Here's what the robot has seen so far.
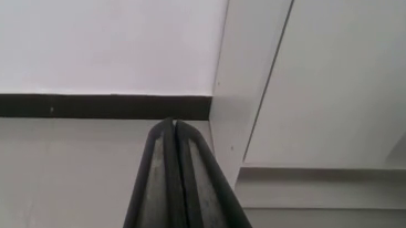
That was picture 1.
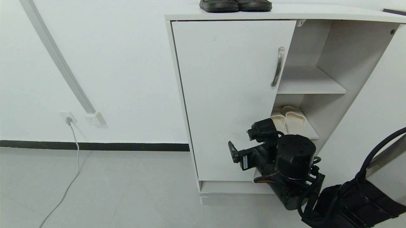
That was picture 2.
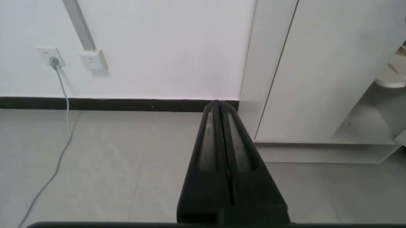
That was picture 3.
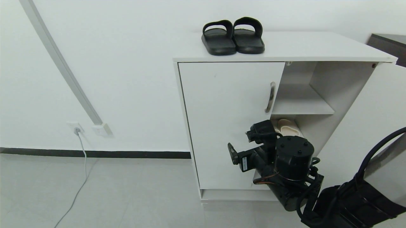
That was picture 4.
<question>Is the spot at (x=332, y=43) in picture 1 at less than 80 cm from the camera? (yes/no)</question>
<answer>Yes.</answer>
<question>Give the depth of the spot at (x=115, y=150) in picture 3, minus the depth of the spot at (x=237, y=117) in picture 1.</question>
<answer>12.6 cm.</answer>
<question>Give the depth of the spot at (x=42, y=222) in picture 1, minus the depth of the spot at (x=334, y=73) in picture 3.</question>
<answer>13.1 cm.</answer>
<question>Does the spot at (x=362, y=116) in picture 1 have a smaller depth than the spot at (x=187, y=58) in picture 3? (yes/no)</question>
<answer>Yes.</answer>
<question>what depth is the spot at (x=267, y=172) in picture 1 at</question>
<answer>63.2 cm.</answer>
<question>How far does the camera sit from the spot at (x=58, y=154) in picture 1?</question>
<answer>62.4 cm.</answer>
